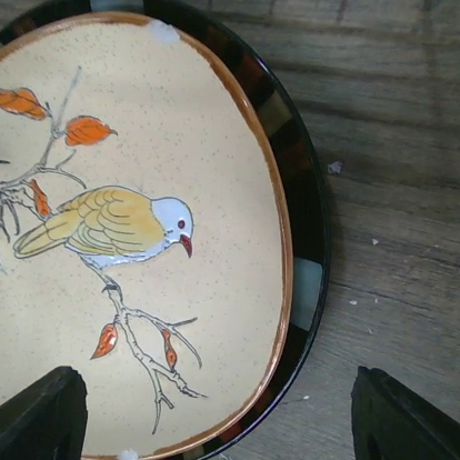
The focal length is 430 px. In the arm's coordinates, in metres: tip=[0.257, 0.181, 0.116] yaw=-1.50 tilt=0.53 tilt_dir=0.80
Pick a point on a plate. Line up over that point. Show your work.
Plate: pixel (107, 232)
Going straight down, the gripper lands at: (288, 322)
Error right in the image ≈ -0.090 m
Error up in the image ≈ 0.031 m
Image right, in the arm's axes = (cos(yaw), sin(yaw)) = (cos(-1.50), sin(-1.50)) = (0.071, -0.997)
Image up, in the arm's axes = (-sin(yaw), cos(yaw)) = (0.997, 0.071)
Move = error right * image right + error up * image up = -0.090 * (0.071, -0.997) + 0.031 * (0.997, 0.071) = (0.025, 0.092) m
New position = tip + move = (0.257, 0.181) + (0.025, 0.092) = (0.282, 0.273) m
Distance to move = sqrt(0.025^2 + 0.092^2) = 0.095 m
Already lined up (within 0.02 m)? 0.095 >= 0.02, so no
